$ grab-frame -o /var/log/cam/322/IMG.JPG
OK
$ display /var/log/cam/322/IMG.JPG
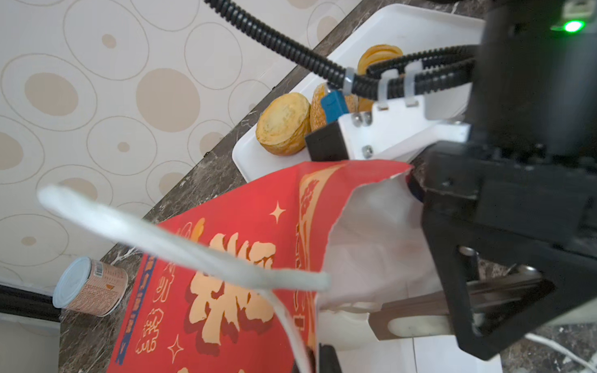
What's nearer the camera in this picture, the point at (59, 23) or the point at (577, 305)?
The point at (577, 305)
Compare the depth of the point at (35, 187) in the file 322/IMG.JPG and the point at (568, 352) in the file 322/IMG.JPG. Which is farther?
The point at (35, 187) in the file 322/IMG.JPG
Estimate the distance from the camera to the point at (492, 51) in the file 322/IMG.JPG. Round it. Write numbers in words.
Eleven centimetres
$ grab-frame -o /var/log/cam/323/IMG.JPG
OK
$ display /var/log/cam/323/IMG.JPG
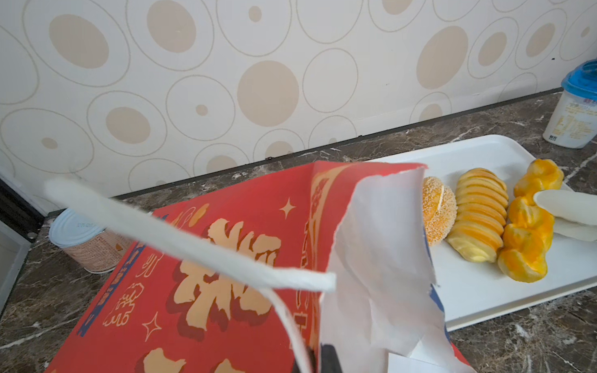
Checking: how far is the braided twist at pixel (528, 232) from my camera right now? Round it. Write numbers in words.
Thirty centimetres
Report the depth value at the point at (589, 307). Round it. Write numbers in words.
Twenty-eight centimetres
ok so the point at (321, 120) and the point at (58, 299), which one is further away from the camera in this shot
The point at (321, 120)
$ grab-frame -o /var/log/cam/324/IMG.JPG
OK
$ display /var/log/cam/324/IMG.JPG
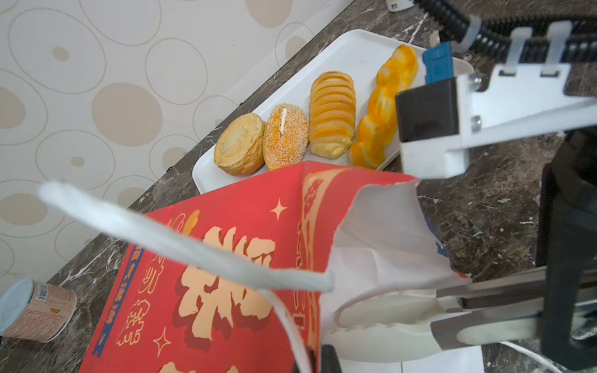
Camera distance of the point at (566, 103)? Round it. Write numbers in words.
Eleven centimetres
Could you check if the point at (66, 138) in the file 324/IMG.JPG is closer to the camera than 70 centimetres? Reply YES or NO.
YES
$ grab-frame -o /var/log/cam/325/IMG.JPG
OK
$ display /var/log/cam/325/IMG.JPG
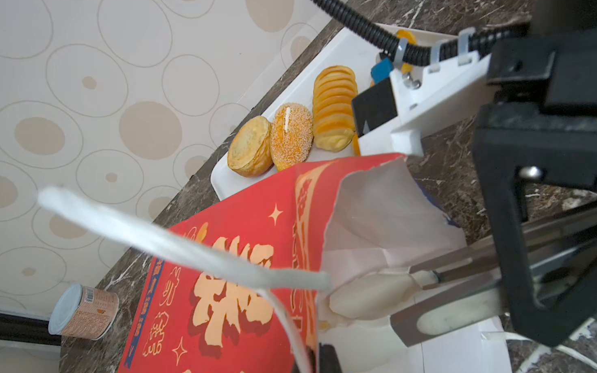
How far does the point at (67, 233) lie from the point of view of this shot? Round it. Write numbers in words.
Fifty-four centimetres
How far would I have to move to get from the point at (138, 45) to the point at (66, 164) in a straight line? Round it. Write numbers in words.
Twenty-three centimetres
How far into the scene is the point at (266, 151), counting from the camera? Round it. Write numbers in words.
Forty-one centimetres
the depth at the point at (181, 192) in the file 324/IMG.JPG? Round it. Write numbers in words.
Forty-nine centimetres
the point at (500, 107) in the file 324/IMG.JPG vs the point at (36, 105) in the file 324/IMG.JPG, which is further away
The point at (36, 105) in the file 324/IMG.JPG
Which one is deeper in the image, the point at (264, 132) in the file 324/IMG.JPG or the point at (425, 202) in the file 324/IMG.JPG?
The point at (264, 132) in the file 324/IMG.JPG
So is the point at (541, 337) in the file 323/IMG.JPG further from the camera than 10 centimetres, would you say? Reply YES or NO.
YES
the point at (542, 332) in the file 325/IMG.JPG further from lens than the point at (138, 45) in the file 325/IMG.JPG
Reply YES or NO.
NO
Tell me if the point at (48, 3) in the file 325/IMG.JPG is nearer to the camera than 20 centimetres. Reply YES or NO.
NO
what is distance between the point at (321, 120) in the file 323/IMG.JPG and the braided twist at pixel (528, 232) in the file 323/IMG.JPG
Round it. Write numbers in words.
Thirty-six centimetres
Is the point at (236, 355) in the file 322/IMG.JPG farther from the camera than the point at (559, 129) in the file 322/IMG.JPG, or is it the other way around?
The point at (236, 355) in the file 322/IMG.JPG
